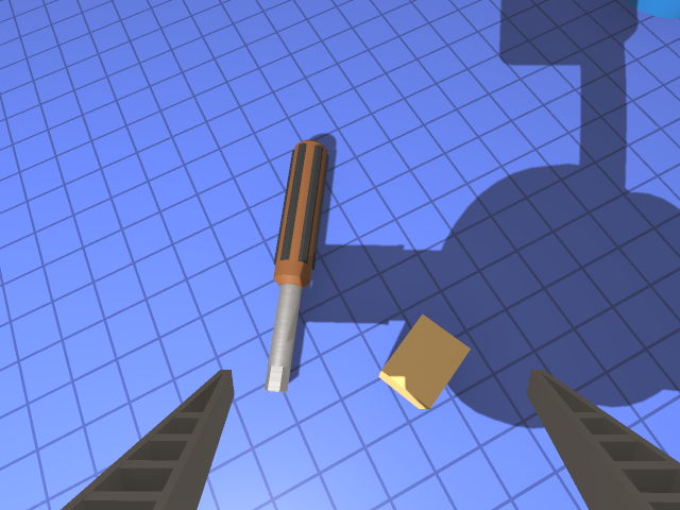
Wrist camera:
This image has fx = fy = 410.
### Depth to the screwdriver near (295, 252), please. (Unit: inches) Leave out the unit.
7.1

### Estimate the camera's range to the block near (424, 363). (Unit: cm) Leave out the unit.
14.7

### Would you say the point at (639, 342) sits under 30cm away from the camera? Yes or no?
Yes.

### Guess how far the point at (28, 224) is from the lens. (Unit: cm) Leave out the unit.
21.5

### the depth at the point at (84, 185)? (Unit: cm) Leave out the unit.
22.2

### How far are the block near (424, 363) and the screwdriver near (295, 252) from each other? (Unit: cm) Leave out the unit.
7.3

